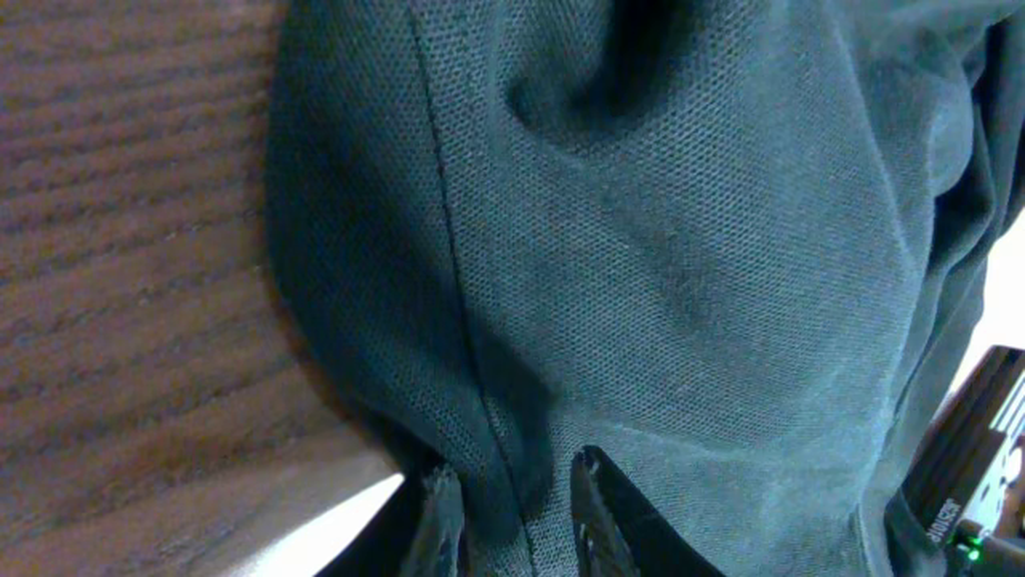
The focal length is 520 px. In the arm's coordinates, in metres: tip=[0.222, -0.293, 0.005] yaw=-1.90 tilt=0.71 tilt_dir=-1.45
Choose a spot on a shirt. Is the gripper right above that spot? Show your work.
Shirt: pixel (641, 241)
Where the gripper would land: (509, 472)
Offset right in the picture ≈ 0.023 m
Offset up in the picture ≈ 0.042 m
Picture right, in the arm's axes = (cos(yaw), sin(yaw)) = (cos(-1.90), sin(-1.90)) = (-0.323, -0.946)
Picture up, in the arm's axes = (-sin(yaw), cos(yaw)) = (0.946, -0.323)
Move = offset right × picture right + offset up × picture up = 0.023 × (-0.323, -0.946) + 0.042 × (0.946, -0.323) = (0.032, -0.035) m
Target = tip + move = (0.222, -0.293) + (0.032, -0.035) = (0.254, -0.328) m
Length of the move = √(0.032² + (-0.035)²) = 0.047 m
Lined up (within 0.02 m)? 0.047 ≥ 0.02, so no
